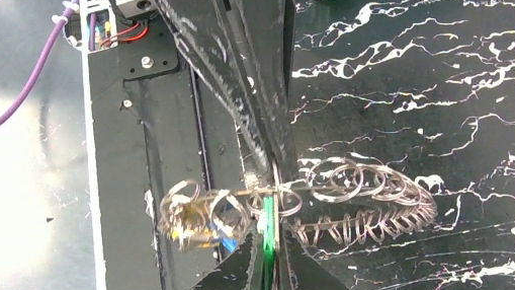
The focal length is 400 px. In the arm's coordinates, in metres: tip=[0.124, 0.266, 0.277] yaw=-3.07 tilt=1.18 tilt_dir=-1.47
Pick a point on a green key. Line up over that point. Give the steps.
Green key: at (268, 233)
Spot straight below the gripper: (270, 228)
Offset right in the picture: about 0.002 m
Offset up in the picture: about -0.008 m
Picture right, in the arm's axes = (cos(yaw), sin(yaw)) = (cos(-3.07), sin(-3.07)) = (-0.997, -0.072)
Picture up, in the arm's axes = (-sin(yaw), cos(yaw)) = (0.072, -0.997)
Move = offset right * picture right + offset up * picture up = 0.002 * (-0.997, -0.072) + (-0.008) * (0.072, -0.997) = (-0.003, 0.008) m
Target = tip + move = (0.124, 0.266) + (-0.003, 0.008) = (0.121, 0.274) m
Length of the move = sqrt((-0.003)^2 + 0.008^2) = 0.009 m
Already lined up (within 0.02 m)? 0.009 < 0.02, so yes
